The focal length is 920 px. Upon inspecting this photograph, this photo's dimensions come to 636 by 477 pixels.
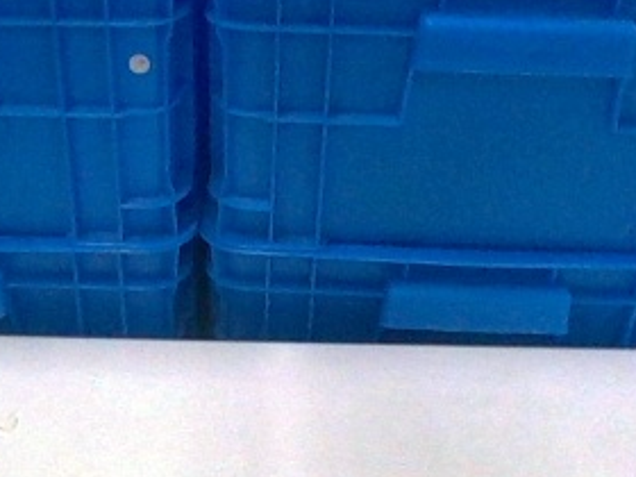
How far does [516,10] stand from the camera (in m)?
0.440

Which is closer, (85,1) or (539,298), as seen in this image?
(85,1)

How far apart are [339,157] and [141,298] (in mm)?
140

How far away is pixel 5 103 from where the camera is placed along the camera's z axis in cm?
45.3

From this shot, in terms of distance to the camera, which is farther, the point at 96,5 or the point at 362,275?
the point at 362,275

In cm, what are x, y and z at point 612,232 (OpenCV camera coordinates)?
(16.0, -0.3, 51.7)

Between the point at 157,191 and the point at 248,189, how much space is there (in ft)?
0.161

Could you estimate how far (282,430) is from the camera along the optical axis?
46.2cm

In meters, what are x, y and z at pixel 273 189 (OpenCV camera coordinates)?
(-0.025, -0.026, 0.490)

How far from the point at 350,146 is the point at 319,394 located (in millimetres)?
131

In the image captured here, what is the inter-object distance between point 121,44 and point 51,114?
5.2cm

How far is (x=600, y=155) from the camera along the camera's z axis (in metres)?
0.490

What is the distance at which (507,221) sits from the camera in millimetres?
509

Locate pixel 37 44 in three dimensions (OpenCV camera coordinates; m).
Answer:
(-0.137, -0.095, 0.436)

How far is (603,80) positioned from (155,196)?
0.774ft

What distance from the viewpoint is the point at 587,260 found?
1.699 feet

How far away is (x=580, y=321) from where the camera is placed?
545 millimetres

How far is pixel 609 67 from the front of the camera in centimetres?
44.6

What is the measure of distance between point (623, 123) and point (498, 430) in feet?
0.552

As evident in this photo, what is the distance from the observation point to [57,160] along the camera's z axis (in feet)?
1.549
